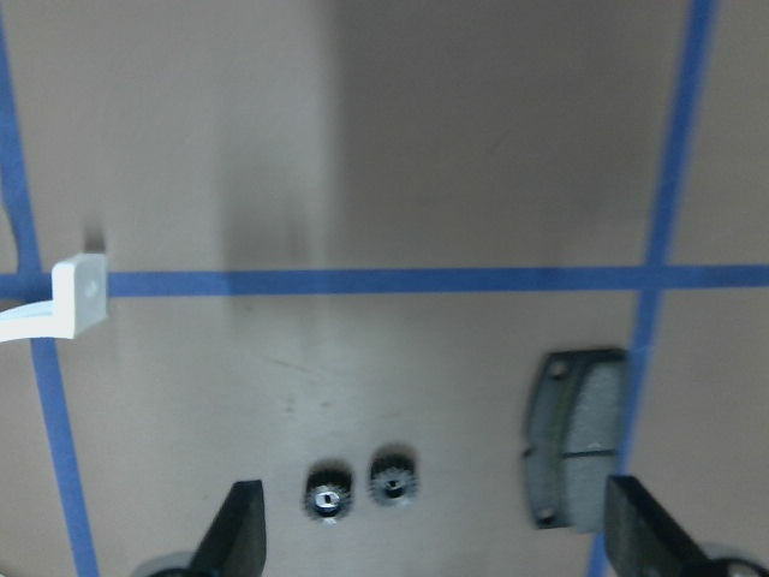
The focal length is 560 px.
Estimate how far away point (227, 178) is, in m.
0.20
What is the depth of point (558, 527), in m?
0.26
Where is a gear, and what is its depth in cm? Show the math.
Position in the image: (393, 486)
Edge pixels: (393, 456), (393, 506)
Span in pixels = 506 − 456 = 50 px
Actual span ≈ 2.1 cm
Depth = focal length × actual span ÷ span in pixels = 560 × 2.1 ÷ 50 = 23.5 cm
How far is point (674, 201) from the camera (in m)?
0.22
